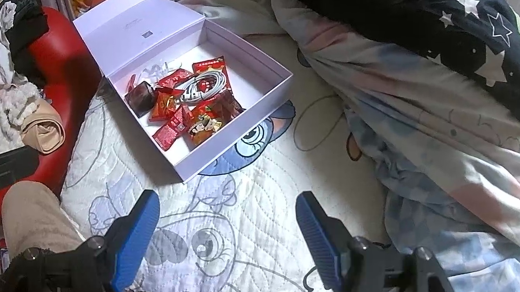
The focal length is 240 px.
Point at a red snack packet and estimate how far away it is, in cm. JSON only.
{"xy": [181, 119], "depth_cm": 35.1}
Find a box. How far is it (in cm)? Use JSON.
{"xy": [137, 29], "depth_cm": 45.0}
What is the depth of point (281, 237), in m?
0.264
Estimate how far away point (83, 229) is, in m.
0.258
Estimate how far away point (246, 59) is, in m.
0.415
